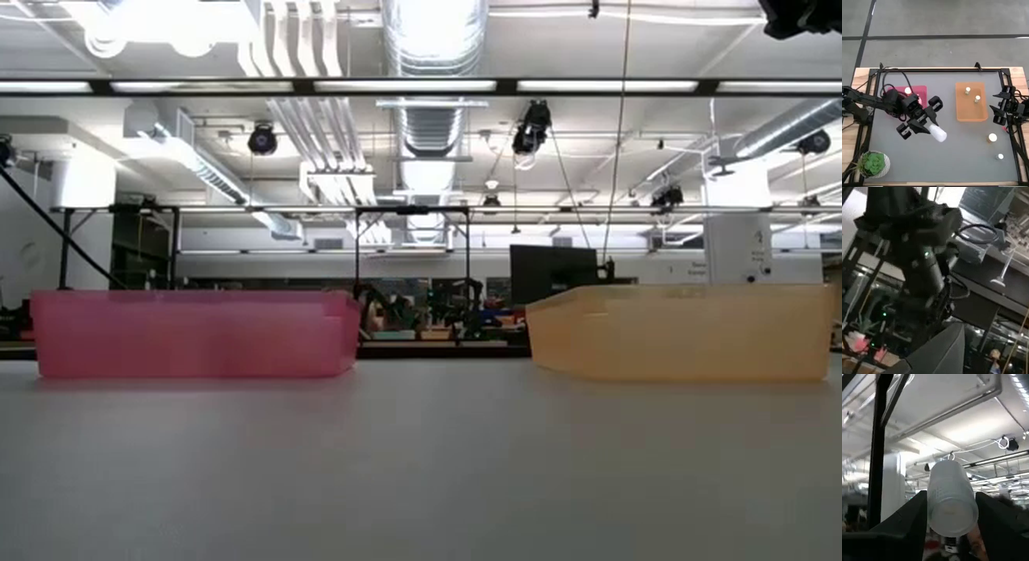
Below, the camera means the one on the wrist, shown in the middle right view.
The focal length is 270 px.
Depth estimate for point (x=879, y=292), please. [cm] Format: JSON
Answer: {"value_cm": 352.6}
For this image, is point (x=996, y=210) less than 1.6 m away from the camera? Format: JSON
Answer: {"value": false}
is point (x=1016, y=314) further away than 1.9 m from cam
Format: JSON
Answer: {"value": true}
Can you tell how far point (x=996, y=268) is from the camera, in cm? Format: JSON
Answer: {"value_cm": 472.7}
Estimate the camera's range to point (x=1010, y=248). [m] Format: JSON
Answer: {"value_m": 4.046}
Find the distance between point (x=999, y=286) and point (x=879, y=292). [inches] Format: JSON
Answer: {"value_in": 82.4}
